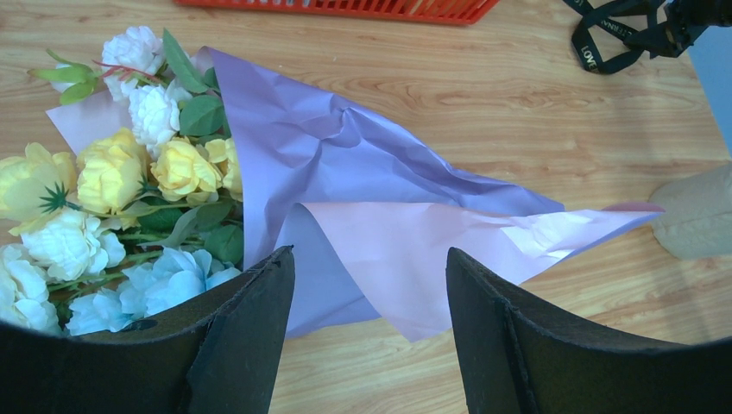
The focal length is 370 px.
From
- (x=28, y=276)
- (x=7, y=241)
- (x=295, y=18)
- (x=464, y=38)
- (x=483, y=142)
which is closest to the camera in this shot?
(x=28, y=276)

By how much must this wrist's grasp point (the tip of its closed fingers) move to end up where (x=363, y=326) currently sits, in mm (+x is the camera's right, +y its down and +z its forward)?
(-7, 94, 210)

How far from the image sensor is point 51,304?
0.254 meters

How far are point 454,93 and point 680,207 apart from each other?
33.5 cm

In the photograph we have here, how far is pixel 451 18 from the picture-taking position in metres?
0.481

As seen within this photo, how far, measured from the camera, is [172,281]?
0.787ft

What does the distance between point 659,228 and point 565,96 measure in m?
0.226

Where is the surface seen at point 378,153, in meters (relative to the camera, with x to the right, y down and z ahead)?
(0.006, -0.056, 0.364)

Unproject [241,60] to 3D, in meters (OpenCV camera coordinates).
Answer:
(-0.128, -0.146, 0.361)

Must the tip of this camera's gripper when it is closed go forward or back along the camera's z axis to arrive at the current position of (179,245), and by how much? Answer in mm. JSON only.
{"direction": "forward", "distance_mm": 129}

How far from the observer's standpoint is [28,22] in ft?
1.110

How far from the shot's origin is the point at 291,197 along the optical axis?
303 millimetres

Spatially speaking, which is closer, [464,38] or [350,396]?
[350,396]

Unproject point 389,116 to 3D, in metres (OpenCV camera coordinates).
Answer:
(0.020, -0.111, 0.434)

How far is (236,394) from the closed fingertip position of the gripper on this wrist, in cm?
7.6

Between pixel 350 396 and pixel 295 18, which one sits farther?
pixel 295 18

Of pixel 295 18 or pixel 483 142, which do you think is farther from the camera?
pixel 483 142

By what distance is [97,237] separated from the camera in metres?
0.264

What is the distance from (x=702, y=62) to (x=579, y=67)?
1.041 ft

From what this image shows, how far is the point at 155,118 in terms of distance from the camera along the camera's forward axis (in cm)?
28.9

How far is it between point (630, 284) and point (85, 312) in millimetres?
576

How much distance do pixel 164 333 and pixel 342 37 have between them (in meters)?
0.441

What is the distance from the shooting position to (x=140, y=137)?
11.89 inches

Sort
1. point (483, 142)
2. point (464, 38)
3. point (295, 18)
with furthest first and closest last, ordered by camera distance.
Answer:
point (464, 38) > point (483, 142) > point (295, 18)

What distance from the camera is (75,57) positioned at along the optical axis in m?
0.343

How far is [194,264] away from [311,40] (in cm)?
29.7

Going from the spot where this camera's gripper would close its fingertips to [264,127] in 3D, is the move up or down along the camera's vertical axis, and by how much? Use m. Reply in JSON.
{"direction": "up", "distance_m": 0.089}
